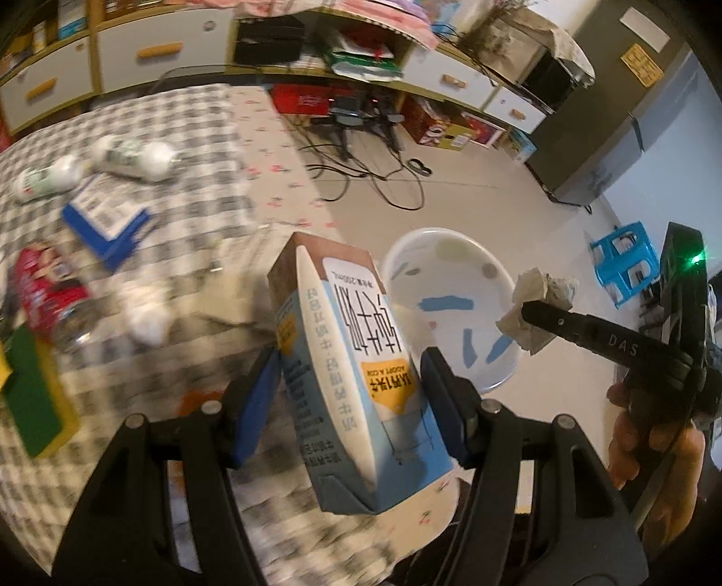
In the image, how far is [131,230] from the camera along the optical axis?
15.5cm

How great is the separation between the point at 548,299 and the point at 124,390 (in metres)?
0.304

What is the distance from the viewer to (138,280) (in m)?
0.164

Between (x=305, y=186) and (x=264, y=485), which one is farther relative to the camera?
(x=305, y=186)

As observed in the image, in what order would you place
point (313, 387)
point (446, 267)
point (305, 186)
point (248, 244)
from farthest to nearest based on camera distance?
point (446, 267)
point (305, 186)
point (248, 244)
point (313, 387)

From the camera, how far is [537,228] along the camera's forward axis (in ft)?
3.423

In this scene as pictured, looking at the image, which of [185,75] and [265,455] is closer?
[265,455]

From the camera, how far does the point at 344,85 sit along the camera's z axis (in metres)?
0.785

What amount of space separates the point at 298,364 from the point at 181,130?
299 mm

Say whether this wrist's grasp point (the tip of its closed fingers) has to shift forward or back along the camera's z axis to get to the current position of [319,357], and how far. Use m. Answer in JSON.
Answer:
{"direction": "back", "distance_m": 0.037}

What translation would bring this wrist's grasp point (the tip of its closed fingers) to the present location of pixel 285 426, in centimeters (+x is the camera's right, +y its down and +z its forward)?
(-4.0, 5.7, 2.7)

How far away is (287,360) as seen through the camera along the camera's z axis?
0.104 metres

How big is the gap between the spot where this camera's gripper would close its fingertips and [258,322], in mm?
73

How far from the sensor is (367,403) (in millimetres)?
86

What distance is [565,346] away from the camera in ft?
2.538

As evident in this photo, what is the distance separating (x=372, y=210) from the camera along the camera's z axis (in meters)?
0.712

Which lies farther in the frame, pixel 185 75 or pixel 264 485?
pixel 185 75

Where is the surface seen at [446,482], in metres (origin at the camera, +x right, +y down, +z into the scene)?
(0.079, 0.161, 0.172)

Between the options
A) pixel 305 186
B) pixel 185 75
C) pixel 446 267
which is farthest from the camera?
pixel 185 75

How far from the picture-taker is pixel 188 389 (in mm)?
147

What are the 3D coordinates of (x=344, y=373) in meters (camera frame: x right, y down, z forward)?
(-0.002, 0.030, 0.090)

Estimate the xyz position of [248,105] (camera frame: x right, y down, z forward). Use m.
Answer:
(-0.134, -0.237, 0.298)

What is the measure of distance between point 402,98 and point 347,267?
1.020m

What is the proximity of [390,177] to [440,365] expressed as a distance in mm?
796

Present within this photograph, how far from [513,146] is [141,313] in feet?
5.934

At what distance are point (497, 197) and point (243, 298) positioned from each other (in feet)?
3.762

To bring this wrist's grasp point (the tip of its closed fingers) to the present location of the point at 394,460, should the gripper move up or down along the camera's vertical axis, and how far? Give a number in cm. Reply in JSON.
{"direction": "down", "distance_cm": 2.3}
